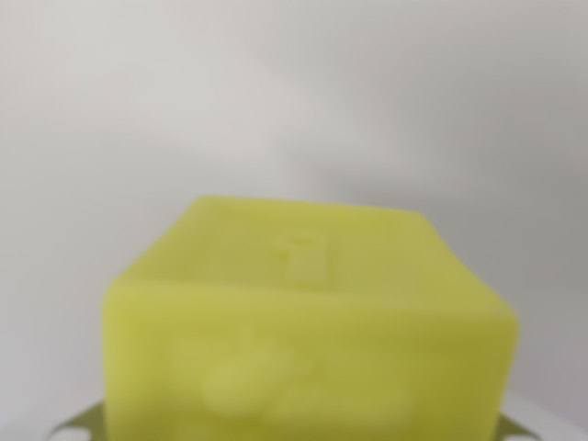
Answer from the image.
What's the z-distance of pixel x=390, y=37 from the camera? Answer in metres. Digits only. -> 0.168
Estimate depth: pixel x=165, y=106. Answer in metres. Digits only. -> 0.177
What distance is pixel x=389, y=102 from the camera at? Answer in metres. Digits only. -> 0.174
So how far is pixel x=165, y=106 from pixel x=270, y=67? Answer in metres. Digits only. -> 0.042
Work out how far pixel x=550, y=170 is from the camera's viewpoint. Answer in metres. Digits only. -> 0.178
